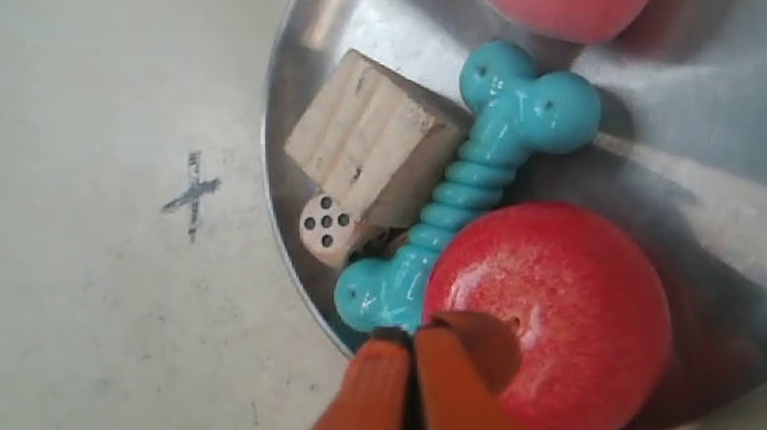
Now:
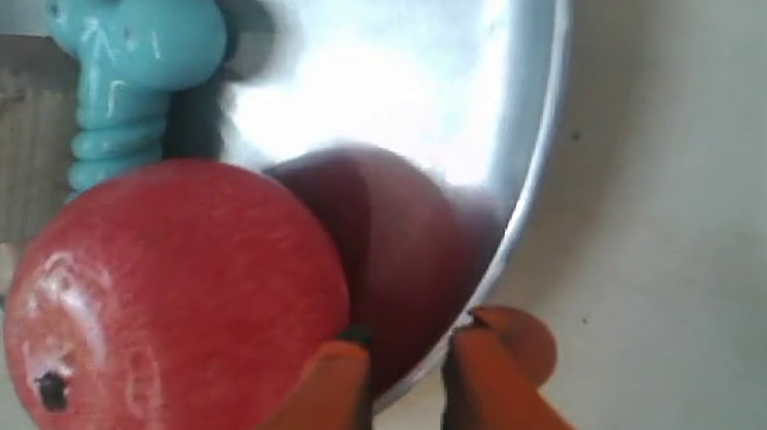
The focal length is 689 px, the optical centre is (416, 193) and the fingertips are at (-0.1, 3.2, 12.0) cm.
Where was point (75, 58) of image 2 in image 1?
[473, 109]
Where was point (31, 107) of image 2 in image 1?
[444, 134]
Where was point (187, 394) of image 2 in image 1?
[605, 376]
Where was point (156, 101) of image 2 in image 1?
[525, 155]
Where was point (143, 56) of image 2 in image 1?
[542, 123]
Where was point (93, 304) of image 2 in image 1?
[556, 289]
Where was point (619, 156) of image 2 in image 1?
out of view
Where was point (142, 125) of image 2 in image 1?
[507, 169]
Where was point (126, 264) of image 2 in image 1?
[583, 269]
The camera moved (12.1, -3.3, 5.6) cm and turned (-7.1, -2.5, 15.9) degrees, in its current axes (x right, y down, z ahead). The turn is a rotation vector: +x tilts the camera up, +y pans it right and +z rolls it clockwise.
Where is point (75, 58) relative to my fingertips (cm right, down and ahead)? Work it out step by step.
In image 1: (473, 109)
Lens distortion: small
With the camera's turn undone = (473, 109) rotated by (7.1, 2.5, -15.9) degrees = (467, 4)
Disparity in x = 467 - 75 = 392 px
Pixels from centre = 467 - 416 = 51 px
Depth = (focal length * move right - pixels from centre * move ahead) / disparity = (689 * 12.1 - 51 * 5.6) / 392 = (8336.9 - 285.6) / 392 = 8051.3 / 392 = 20.5 cm
Right of the camera = (x - centre x) * depth / focal length = (75 - 416) * 20.5 / 689 = -10.1 cm
Down from the camera = (y - centre y) * depth / focal length = (58 - 193) * 20.5 / 689 = -4.0 cm
Offset = (right, down, depth) - fingertips = (-10.1, -4.0, 20.5) - (-0.1, 3.2, 12.0) = (-10.0, -7.2, 8.5) cm
Would closing now pinch that exact spot? no
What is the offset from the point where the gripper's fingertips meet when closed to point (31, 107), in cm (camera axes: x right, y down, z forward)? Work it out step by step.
In image 1: (444, 134)
Lens distortion: small
With the camera's turn undone = (444, 134) rotated by (7.1, 2.5, -15.9) degrees = (445, 38)
Disparity in x = 445 - 31 = 414 px
Pixels from centre = 445 - 416 = 29 px
Depth = (focal length * move right - pixels from centre * move ahead) / disparity = (689 * 12.1 - 29 * 5.6) / 414 = (8336.9 - 162.4) / 414 = 8174.5 / 414 = 19.7 cm
Right of the camera ≈ -10.8 cm
Down from the camera ≈ -2.4 cm
Offset = (right, down, depth) - fingertips = (-10.8, -2.4, 19.7) - (-0.1, 3.2, 12.0) = (-10.7, -5.6, 7.7) cm
Would closing now pinch that exact spot? no
